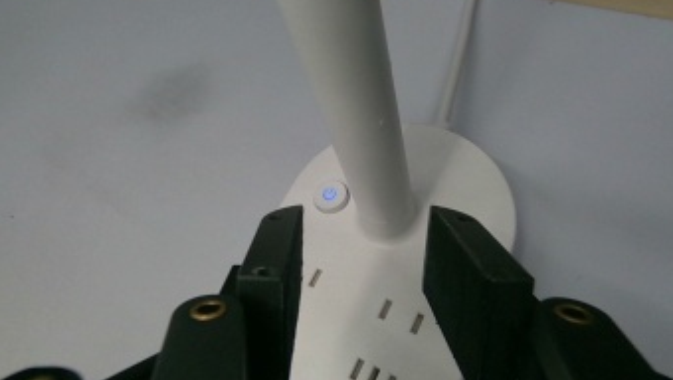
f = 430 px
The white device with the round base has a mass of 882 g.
What's the distance from my viewpoint to the blue-lit power button at pixel column 329, row 196? Round it.
19 cm.

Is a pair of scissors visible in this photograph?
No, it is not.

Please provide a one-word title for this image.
Gripper

How far is the stem at pixel column 369, row 139 away from the blue-lit power button at pixel column 329, row 196? Round it.
7 cm.

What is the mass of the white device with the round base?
882 g

Is the point at column 567, row 240 farther from the camera than the point at column 408, row 82? Yes or no?
No.

is the stem at pixel column 369, row 139 further away than 30 cm from cam
Yes or no?
No.

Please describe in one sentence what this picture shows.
Two dark gripper fingers are positioned over a white, rounded base that bears an upright post, several narrow slots and a round button with a glowing blue symbol, all resting on a pale surface.

